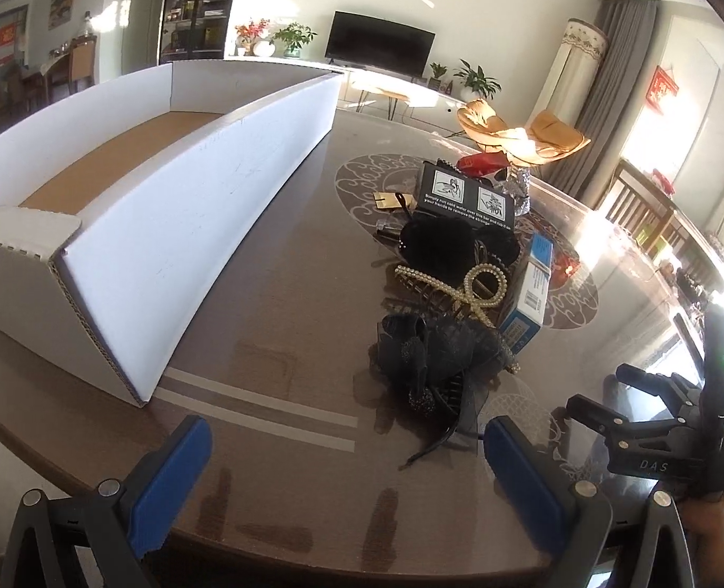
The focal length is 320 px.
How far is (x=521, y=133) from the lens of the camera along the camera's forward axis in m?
1.587

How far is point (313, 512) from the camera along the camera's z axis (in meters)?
0.120

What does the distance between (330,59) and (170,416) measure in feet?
10.347

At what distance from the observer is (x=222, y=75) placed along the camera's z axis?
40.6 cm

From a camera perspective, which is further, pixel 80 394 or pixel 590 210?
pixel 590 210

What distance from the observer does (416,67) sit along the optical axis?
235.3 cm

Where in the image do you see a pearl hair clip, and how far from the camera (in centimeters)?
(465,287), 21.5 centimeters

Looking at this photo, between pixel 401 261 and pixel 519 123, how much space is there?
3.132 metres

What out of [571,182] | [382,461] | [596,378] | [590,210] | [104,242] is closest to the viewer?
[104,242]

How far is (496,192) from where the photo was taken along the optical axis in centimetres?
30.1

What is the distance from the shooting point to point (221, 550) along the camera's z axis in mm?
97

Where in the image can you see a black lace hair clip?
(439, 371)

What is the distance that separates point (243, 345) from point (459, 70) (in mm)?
3117

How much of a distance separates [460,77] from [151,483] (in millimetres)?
3196

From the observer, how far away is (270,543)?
0.343 feet

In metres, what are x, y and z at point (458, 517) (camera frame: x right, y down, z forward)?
(0.051, 0.111, 0.131)

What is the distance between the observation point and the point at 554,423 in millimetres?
186

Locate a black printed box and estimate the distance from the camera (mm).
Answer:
(468,198), 290 mm

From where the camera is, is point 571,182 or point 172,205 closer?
point 172,205

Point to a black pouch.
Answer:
[439, 245]

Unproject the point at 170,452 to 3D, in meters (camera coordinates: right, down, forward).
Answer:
(-0.055, 0.045, 0.074)

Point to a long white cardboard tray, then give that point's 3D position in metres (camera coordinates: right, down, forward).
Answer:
[154,182], at (-0.078, -0.045, 0.100)
